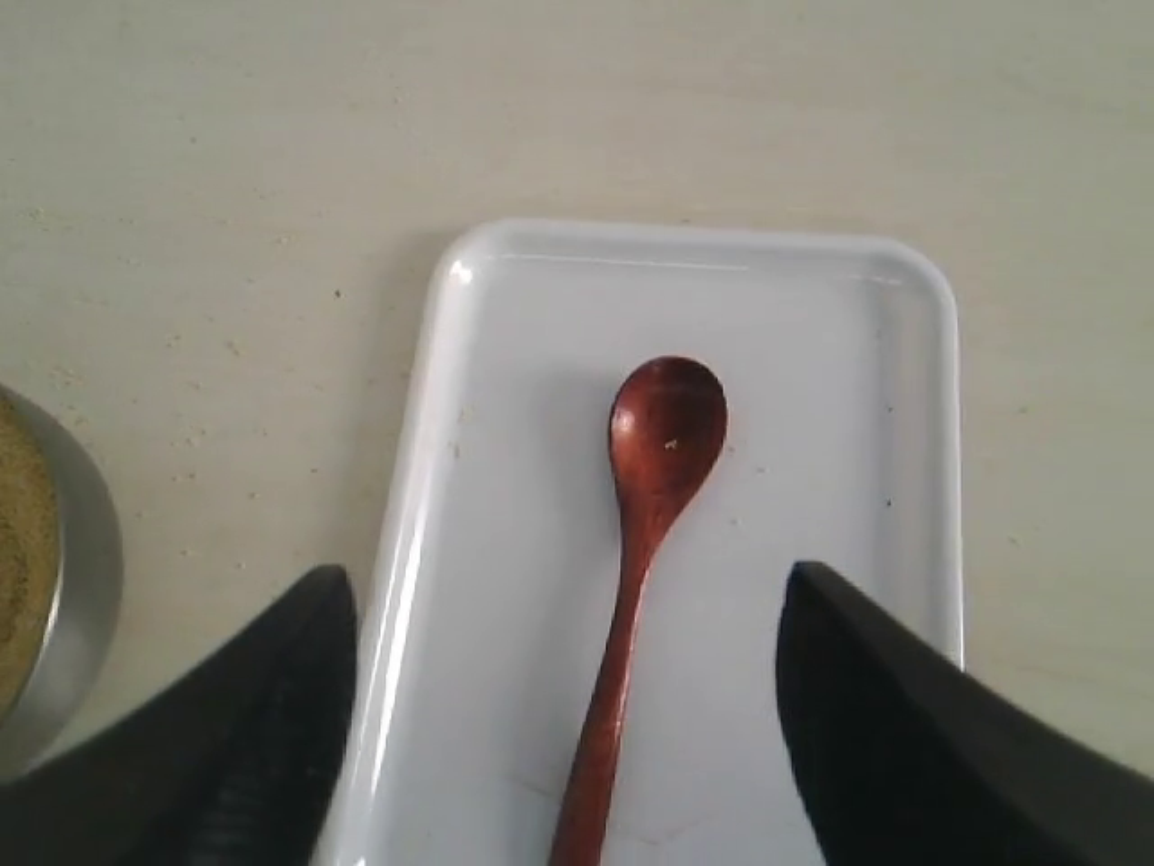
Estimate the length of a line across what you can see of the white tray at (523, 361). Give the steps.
Real size ≈ 19.8 cm
Edge pixels: (381, 540), (961, 571)
Size in pixels = sqrt((961 - 381)^2 + (571 - 540)^2) = 581 px
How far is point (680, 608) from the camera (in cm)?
30.5
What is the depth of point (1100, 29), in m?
0.367
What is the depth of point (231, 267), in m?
0.370
